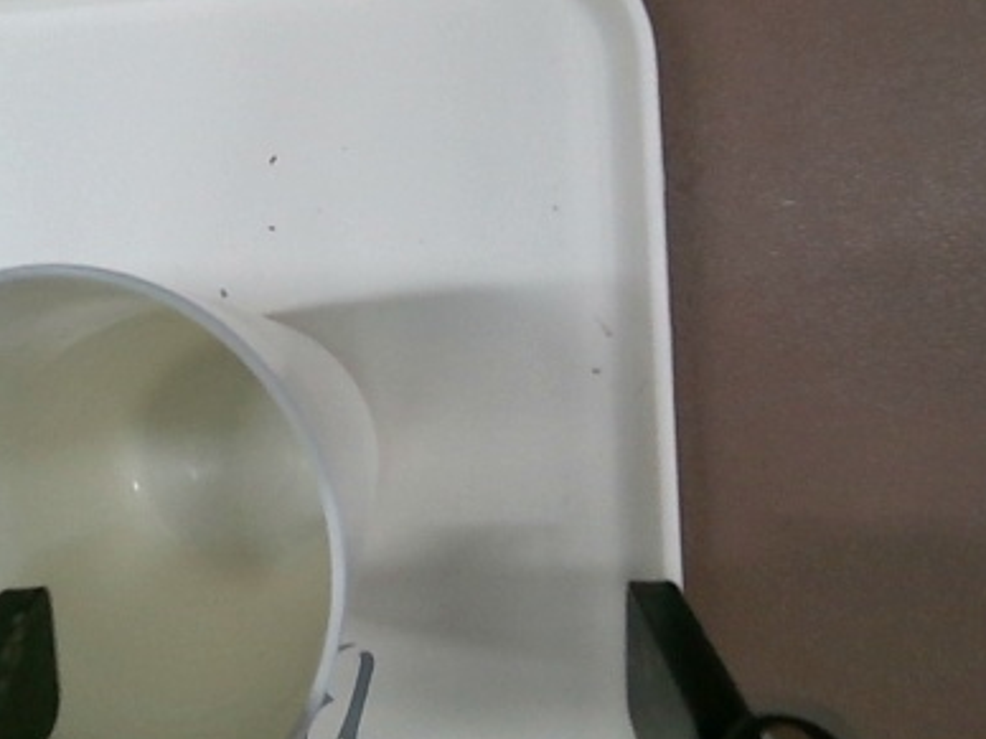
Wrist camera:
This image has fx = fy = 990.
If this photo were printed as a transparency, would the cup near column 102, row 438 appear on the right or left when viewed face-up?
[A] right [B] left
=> B
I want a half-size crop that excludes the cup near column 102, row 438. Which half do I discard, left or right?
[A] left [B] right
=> A
